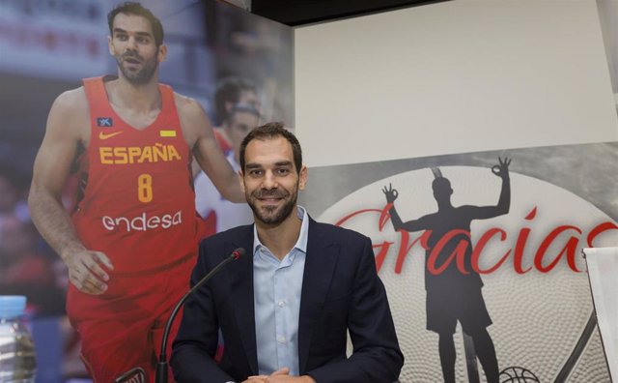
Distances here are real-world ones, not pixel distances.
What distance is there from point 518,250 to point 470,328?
44cm

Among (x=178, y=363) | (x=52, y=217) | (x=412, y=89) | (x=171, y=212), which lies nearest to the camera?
(x=178, y=363)

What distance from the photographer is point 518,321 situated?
2631 millimetres

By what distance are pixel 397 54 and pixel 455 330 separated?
1.53 m

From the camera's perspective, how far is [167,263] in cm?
252

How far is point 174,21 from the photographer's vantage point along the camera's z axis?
8.95 ft

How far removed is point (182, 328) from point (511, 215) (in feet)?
5.57

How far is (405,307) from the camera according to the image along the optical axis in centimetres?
283

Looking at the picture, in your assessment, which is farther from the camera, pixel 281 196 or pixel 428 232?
pixel 428 232

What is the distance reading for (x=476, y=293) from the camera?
2.72 meters

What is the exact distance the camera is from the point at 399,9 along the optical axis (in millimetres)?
3186

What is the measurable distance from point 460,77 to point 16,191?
7.15 feet

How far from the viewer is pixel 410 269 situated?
2.86 meters

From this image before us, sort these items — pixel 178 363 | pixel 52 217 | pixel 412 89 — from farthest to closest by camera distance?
pixel 412 89 → pixel 52 217 → pixel 178 363

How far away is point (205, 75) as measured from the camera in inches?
112

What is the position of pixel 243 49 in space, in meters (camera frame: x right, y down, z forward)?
(-0.36, -0.79, 3.07)

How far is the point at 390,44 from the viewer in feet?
10.4

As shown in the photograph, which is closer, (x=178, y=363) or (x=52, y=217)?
(x=178, y=363)

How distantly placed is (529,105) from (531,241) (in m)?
0.68

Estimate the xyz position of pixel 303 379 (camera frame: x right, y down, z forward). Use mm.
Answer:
(-15, 548, 1613)

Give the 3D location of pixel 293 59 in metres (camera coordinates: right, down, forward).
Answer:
(-0.10, -0.79, 3.33)

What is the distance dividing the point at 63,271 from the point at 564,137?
7.67 feet
